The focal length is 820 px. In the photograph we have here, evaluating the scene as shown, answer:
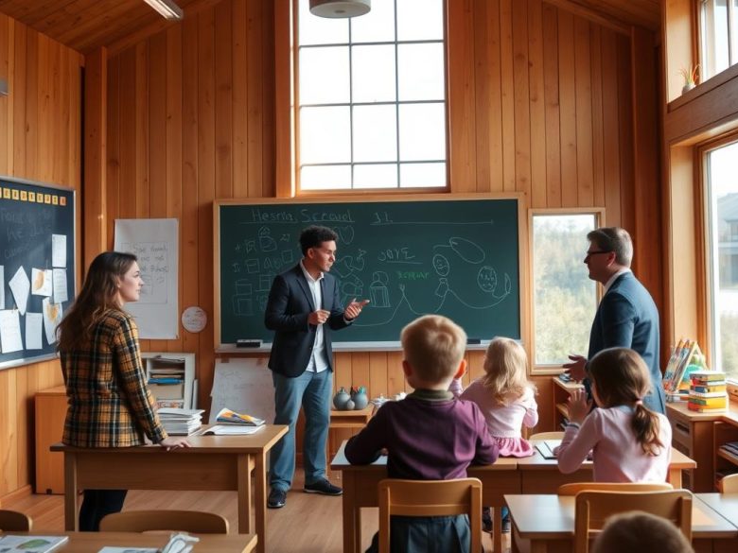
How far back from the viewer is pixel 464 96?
19.3ft

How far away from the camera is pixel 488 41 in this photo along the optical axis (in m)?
5.90

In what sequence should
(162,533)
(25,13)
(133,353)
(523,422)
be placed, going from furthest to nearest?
(25,13)
(523,422)
(133,353)
(162,533)

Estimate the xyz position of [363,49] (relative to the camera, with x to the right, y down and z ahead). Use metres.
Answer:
(-0.04, -1.70, 6.14)

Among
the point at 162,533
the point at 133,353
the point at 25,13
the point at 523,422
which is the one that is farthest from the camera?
the point at 25,13

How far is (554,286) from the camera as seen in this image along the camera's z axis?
588 cm

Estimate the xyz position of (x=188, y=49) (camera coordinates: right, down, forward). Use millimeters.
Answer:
(-1360, -1713, 6169)

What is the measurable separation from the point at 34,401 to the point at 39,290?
0.74 m

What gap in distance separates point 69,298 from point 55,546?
13.0 ft

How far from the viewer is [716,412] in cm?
463

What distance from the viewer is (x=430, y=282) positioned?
5.86 meters

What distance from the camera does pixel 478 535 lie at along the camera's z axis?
8.55ft

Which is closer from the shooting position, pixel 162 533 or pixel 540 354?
pixel 162 533

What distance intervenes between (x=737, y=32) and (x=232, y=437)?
12.0 ft

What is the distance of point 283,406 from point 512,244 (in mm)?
2046

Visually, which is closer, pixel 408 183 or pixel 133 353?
pixel 133 353

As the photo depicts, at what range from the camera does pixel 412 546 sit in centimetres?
263

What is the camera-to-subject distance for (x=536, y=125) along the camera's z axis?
586 cm

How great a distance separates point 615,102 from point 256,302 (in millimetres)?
2943

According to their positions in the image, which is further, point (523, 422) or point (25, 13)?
point (25, 13)

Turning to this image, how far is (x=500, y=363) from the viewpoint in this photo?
11.1ft

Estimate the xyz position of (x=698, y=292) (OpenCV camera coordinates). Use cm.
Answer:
(220, 11, 548)

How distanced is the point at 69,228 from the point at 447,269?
273 cm
